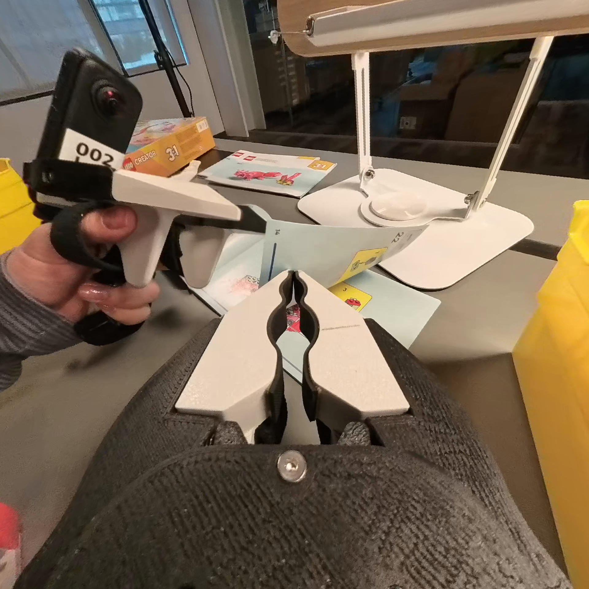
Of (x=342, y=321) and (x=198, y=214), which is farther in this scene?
(x=198, y=214)

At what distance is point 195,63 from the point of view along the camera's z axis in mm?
2766

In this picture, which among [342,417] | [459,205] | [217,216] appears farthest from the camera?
[459,205]

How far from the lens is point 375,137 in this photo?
8.209 ft

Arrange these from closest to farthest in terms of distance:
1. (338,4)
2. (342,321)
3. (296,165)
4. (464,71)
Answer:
1. (342,321)
2. (338,4)
3. (296,165)
4. (464,71)

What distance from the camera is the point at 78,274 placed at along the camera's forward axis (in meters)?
0.17

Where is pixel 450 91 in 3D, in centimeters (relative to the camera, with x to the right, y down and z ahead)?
(130.2, -169.7, 206.7)

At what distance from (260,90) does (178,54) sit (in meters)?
0.96

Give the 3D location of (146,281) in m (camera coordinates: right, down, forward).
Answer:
(-0.080, -0.007, 0.134)

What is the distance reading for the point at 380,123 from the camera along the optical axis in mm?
2795

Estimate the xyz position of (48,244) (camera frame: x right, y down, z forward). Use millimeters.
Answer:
(-149, -30, 150)

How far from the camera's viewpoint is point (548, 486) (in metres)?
0.12

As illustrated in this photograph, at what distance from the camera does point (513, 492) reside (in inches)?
4.75

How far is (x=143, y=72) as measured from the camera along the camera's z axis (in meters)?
2.48

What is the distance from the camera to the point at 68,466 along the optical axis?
0.511 ft

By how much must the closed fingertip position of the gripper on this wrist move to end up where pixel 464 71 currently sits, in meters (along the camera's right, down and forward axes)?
(1.447, -1.879, 1.948)

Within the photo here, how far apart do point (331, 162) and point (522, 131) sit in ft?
8.31

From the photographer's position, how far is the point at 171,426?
61mm

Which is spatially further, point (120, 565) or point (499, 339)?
point (499, 339)

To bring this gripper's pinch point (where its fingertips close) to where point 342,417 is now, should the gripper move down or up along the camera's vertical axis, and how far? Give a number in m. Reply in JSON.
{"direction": "down", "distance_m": 0.047}

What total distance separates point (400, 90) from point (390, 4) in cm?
287.1

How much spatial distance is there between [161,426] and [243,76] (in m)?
3.94

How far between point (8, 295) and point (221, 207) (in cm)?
15.5

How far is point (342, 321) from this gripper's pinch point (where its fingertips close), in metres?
0.07

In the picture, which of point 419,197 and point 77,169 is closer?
point 77,169

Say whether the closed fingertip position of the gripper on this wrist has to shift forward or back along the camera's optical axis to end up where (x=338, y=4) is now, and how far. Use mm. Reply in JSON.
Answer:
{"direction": "forward", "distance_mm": 59}

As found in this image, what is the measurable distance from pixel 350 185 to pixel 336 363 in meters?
0.34
